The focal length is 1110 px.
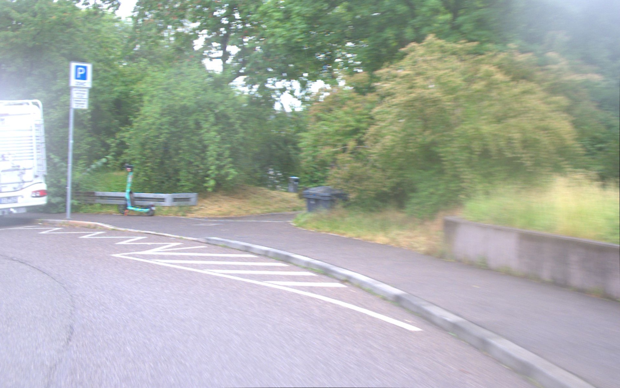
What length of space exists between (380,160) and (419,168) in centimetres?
72

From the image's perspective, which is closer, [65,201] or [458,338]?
[458,338]

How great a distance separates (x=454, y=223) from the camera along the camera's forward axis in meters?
15.7

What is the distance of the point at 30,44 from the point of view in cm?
3097

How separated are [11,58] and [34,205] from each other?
20.0 ft

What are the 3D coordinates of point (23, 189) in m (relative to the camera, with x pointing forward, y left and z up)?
(26.20, 6.73, 0.01)

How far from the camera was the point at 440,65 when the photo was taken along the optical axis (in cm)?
1746

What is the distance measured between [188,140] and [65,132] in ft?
15.8

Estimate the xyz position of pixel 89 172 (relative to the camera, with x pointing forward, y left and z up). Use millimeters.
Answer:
(29855, 5901, 469)

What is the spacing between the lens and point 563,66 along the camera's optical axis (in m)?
19.7

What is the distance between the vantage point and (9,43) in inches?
1293

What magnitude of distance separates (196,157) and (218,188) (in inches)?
49.3

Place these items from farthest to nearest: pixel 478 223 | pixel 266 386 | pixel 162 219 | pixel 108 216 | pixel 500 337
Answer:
pixel 108 216
pixel 162 219
pixel 478 223
pixel 500 337
pixel 266 386

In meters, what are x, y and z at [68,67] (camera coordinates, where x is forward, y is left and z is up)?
(31.76, 6.86, 3.50)

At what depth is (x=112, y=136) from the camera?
31623 mm

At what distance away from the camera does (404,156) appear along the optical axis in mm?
18420

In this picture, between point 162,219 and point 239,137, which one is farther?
point 239,137

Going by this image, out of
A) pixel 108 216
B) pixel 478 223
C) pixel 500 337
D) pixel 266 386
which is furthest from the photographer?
pixel 108 216

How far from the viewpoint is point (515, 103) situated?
17959 millimetres

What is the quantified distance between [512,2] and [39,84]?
13.5 metres

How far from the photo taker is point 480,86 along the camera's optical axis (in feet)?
60.7

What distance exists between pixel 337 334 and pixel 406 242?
7945mm

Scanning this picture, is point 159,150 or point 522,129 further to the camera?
point 159,150
